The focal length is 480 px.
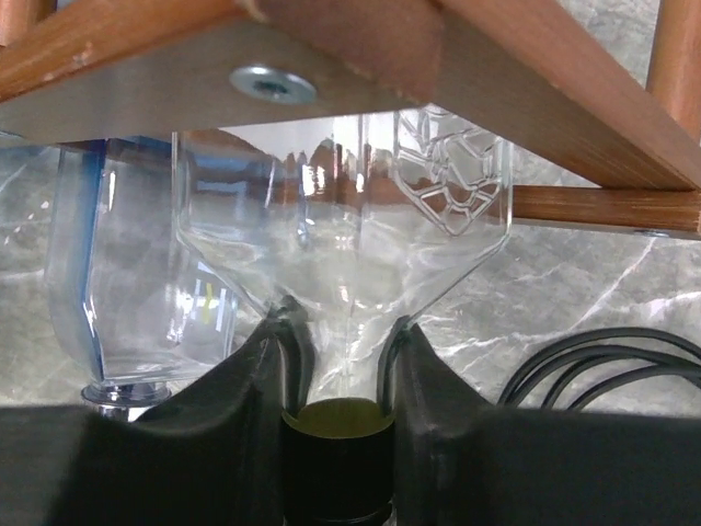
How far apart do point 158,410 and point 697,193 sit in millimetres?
109

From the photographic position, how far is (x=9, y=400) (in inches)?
10.75

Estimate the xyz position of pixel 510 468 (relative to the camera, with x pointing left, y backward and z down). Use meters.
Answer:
(-0.011, -0.031, 0.014)

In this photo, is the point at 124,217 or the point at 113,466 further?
the point at 124,217

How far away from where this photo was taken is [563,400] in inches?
10.37

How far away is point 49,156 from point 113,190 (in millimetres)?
136

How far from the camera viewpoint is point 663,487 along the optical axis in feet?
0.097

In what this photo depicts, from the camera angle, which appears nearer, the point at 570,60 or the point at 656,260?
the point at 570,60

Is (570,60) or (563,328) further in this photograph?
(563,328)

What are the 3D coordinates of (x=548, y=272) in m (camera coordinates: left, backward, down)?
(-0.111, -0.264, 0.005)

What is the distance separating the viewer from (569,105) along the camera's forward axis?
0.057 metres

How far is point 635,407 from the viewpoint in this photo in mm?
267

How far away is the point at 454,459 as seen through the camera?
4.5 cm

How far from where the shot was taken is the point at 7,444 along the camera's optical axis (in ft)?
0.107

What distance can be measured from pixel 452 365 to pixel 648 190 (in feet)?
0.601

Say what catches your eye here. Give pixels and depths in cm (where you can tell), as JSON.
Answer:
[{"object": "clear wine bottle", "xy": [342, 251]}, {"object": "dark cap", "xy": [340, 450], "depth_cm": 10.3}, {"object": "rack slat", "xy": [506, 99], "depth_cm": 5.7}]

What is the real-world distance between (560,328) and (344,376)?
0.637ft

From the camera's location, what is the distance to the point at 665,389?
0.869ft
